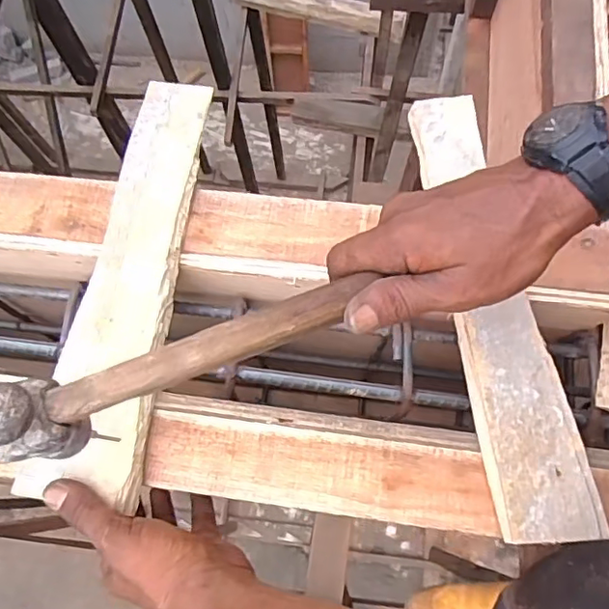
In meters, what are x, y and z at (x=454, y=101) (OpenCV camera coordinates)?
(0.126, -0.171, 0.469)

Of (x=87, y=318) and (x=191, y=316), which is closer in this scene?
(x=87, y=318)

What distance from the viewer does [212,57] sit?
2181mm

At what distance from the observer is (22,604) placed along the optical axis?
26.91 inches

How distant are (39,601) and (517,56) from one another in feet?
3.112

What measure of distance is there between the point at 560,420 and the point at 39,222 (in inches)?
16.96

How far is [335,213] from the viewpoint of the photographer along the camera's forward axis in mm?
461

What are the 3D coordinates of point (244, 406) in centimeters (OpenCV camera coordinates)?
(-4.4, 7.5, 42.0)

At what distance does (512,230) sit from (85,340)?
303mm

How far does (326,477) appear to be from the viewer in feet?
1.320

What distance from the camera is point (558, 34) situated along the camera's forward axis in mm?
501

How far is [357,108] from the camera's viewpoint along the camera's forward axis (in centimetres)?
219.7

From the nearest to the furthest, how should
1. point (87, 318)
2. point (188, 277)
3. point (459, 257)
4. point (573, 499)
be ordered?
point (459, 257) → point (573, 499) → point (87, 318) → point (188, 277)

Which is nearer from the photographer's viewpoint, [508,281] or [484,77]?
[508,281]

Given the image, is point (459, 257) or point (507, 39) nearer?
point (459, 257)

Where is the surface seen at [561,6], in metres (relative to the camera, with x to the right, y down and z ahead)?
(0.238, -0.276, 0.512)

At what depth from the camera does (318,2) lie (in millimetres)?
2353

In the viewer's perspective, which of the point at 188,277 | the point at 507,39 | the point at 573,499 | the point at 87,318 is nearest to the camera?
the point at 573,499

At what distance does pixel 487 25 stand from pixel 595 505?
0.870m

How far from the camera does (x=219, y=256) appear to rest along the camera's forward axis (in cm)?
45.5

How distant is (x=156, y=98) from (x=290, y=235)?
0.562 ft

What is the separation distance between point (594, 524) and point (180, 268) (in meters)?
0.345

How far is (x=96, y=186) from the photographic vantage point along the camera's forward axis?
477 millimetres
